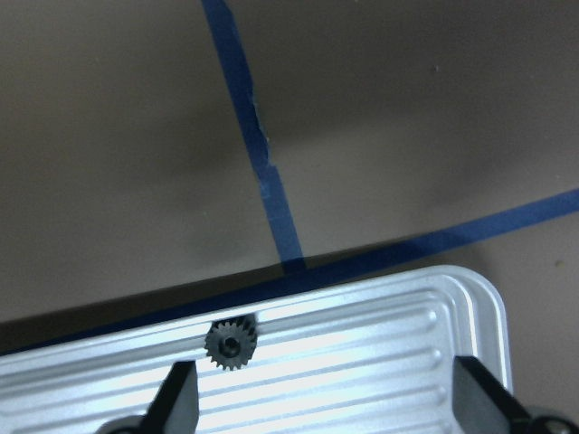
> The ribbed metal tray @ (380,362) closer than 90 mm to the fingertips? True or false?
true
